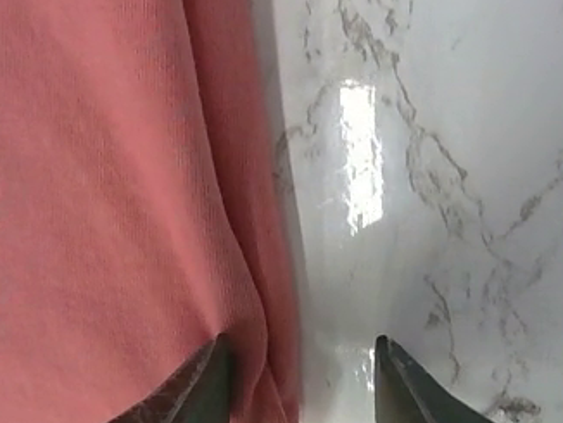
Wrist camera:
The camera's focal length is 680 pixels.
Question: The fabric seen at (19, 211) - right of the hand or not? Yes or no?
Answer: no

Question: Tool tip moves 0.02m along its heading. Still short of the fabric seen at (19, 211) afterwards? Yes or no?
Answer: yes

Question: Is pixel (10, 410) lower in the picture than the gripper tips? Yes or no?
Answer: yes

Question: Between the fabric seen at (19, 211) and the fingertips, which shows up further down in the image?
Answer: the fingertips

